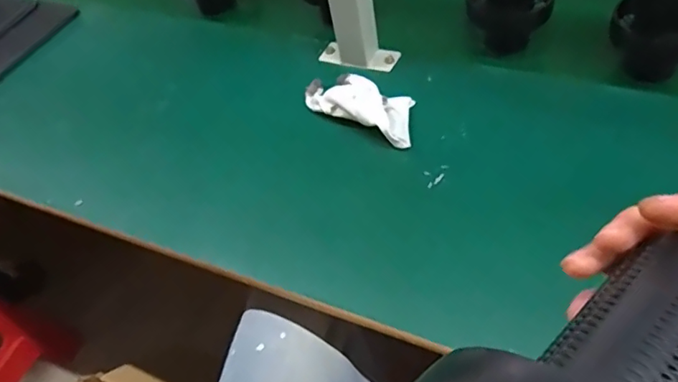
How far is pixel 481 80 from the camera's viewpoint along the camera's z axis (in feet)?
2.030

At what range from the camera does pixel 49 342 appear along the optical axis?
1.251m

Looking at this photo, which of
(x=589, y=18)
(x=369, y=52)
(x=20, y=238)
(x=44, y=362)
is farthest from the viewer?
(x=44, y=362)

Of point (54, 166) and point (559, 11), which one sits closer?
point (54, 166)

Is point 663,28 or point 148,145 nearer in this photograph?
point 663,28

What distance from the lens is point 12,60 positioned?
2.666 feet

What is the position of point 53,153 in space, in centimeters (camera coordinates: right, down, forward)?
(-35.5, -4.7, 67.5)

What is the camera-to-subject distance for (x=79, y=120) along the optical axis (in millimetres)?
693

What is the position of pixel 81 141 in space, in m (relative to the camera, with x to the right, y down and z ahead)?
(-0.325, -0.063, 0.683)

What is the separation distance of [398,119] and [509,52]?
18.4 cm

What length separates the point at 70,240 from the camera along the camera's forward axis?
1185 mm

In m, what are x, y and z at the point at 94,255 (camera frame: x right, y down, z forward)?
(-0.558, 0.149, 1.227)

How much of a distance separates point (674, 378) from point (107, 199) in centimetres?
66.9

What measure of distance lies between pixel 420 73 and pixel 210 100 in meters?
0.283

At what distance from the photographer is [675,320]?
16.4 centimetres

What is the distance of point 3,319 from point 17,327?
5.6 centimetres

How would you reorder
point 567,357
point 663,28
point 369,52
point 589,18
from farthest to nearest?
point 589,18
point 369,52
point 663,28
point 567,357

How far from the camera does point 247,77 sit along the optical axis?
0.720 meters

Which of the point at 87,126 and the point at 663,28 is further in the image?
the point at 87,126

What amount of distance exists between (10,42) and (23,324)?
68.6 centimetres

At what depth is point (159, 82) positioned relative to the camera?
70.7 cm

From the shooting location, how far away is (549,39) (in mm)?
724

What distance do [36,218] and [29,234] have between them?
41 millimetres
